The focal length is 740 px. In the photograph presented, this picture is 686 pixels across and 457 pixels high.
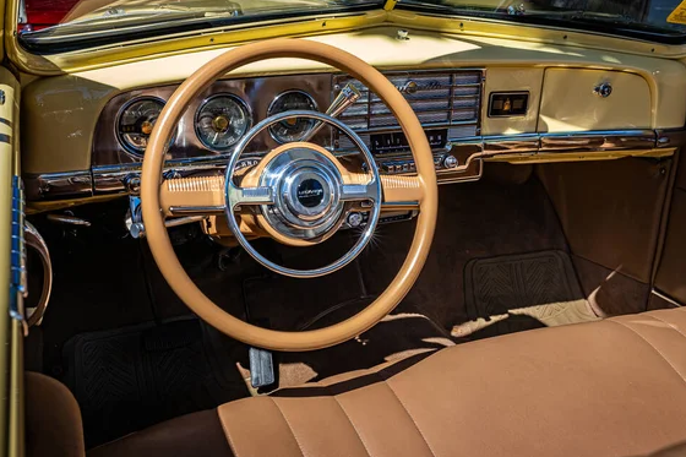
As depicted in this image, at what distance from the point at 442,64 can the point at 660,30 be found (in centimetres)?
85

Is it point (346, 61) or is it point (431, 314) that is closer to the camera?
point (346, 61)

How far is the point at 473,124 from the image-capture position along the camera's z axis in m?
2.22

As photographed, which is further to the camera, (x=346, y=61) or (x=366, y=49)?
(x=366, y=49)

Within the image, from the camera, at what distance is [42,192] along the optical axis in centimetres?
176

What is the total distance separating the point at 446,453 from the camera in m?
1.45

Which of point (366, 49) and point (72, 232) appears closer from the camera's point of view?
point (366, 49)

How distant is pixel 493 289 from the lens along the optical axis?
292cm

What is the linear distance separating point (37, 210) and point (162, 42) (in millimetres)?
519

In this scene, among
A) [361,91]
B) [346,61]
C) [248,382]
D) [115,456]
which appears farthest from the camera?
[248,382]

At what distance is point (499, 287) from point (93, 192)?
5.52ft

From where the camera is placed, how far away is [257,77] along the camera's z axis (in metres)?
1.89

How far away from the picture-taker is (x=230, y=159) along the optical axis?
157 centimetres

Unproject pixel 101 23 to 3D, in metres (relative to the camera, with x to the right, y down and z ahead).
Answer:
(-0.59, -0.50, 1.82)

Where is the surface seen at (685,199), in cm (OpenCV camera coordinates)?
(119, -10, 258)

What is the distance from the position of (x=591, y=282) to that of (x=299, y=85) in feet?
5.30

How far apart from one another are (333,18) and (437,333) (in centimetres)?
113

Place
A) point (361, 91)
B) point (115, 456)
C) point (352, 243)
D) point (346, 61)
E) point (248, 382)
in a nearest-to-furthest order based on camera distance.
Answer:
point (115, 456) < point (346, 61) < point (361, 91) < point (248, 382) < point (352, 243)

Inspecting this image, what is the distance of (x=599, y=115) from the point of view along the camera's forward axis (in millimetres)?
2361

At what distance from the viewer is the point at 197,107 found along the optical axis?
1839 millimetres

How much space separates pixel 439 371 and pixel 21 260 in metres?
0.92

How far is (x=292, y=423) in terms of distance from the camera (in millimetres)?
1485

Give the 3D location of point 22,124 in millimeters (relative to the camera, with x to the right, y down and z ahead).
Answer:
(-727, -236, 1701)
